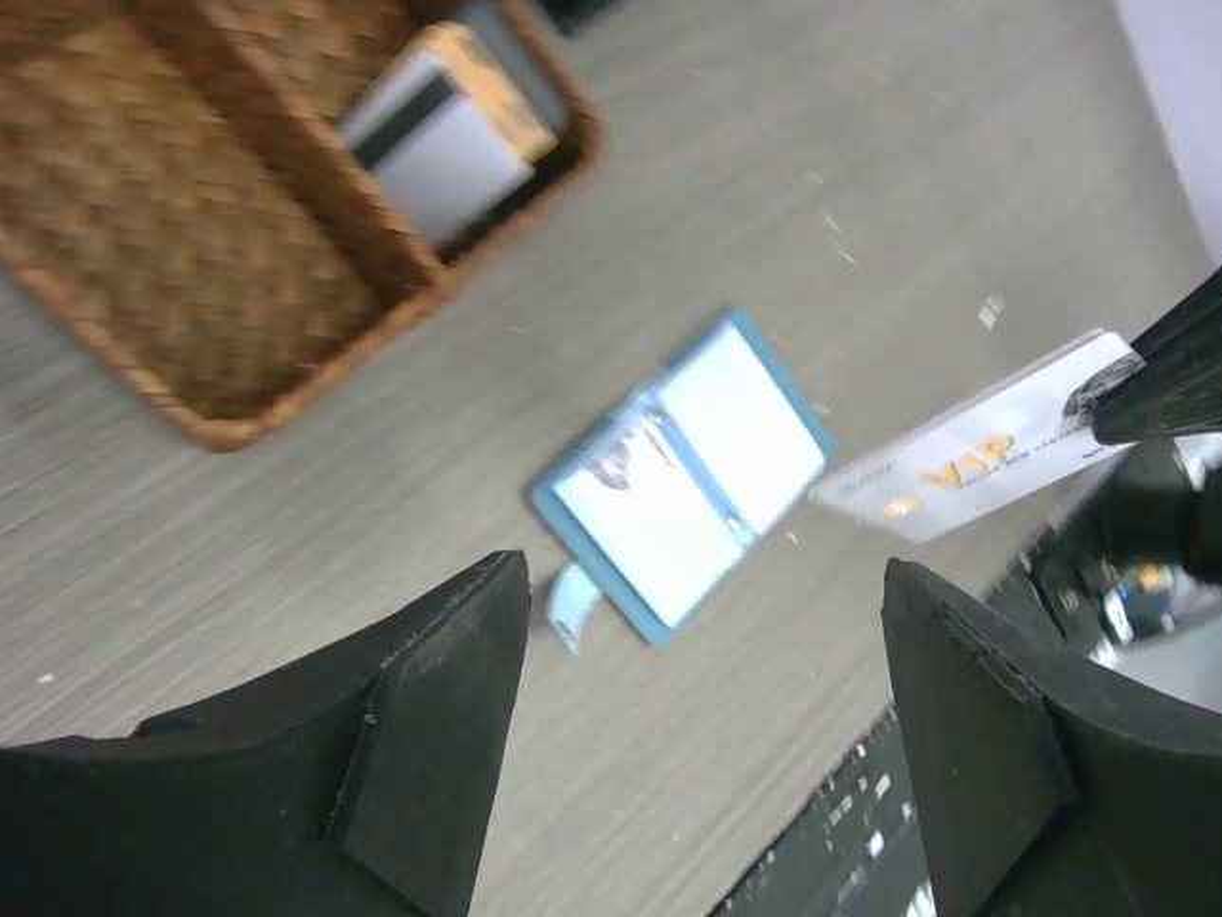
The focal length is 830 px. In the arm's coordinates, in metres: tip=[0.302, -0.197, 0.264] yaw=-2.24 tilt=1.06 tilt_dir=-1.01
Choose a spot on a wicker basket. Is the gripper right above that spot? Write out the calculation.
Wicker basket: at (128, 153)
Where the gripper would land: (414, 544)
Error right in the picture ≈ -0.112 m
Error up in the picture ≈ 0.150 m
Picture right, in the arm's axes = (cos(yaw), sin(yaw)) = (cos(-2.24), sin(-2.24)) = (-0.620, -0.784)
Picture up, in the arm's axes = (-sin(yaw), cos(yaw)) = (0.784, -0.620)
Move = error right * picture right + error up * picture up = -0.112 * (-0.620, -0.784) + 0.150 * (0.784, -0.620) = (0.187, -0.005) m
New position = tip + move = (0.302, -0.197) + (0.187, -0.005) = (0.489, -0.202) m
Distance to move = sqrt(0.187^2 + (-0.005)^2) = 0.187 m
Lined up (within 0.02 m)? 0.187 >= 0.02, so no
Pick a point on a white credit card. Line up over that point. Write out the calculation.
White credit card: at (1011, 440)
Where the gripper would land: (414, 544)
Error right in the picture ≈ 0.099 m
Error up in the picture ≈ 0.030 m
Picture right, in the arm's axes = (cos(yaw), sin(yaw)) = (cos(-2.24), sin(-2.24)) = (-0.620, -0.784)
Picture up, in the arm's axes = (-sin(yaw), cos(yaw)) = (0.784, -0.620)
Move = error right * picture right + error up * picture up = 0.099 * (-0.620, -0.784) + 0.030 * (0.784, -0.620) = (-0.038, -0.096) m
New position = tip + move = (0.302, -0.197) + (-0.038, -0.096) = (0.264, -0.293) m
Distance to move = sqrt((-0.038)^2 + (-0.096)^2) = 0.103 m
Lined up to begin with (within 0.02 m)? 0.103 >= 0.02, so no
